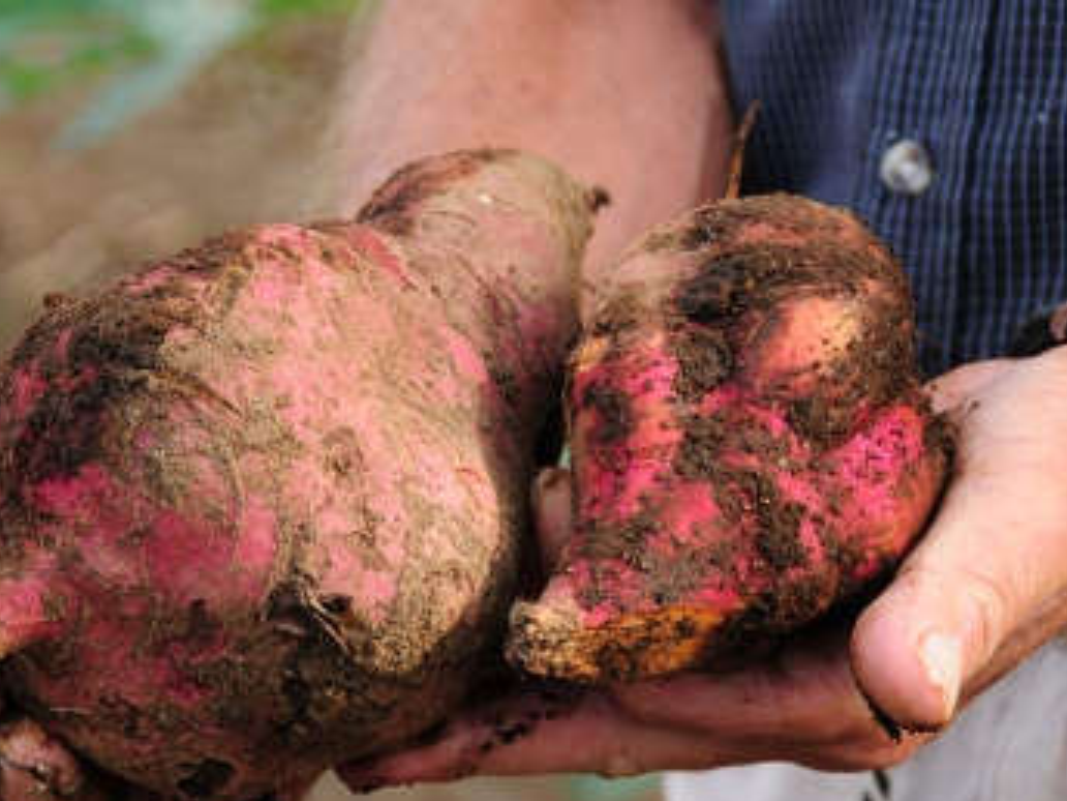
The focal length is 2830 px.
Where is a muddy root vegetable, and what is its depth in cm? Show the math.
Pixel: (277, 482)
Opposite edges: (41, 718), (575, 184)
Span in the image = sqrt((575 - 41)^2 + (718 - 184)^2) = 755 px
Physical span ≈ 18.0 cm
Depth = focal length * physical span / span in the image = 2830 * 18.0 / 755 = 67.5 cm
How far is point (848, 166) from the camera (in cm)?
83.2
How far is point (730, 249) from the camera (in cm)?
70.1
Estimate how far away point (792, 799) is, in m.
0.903
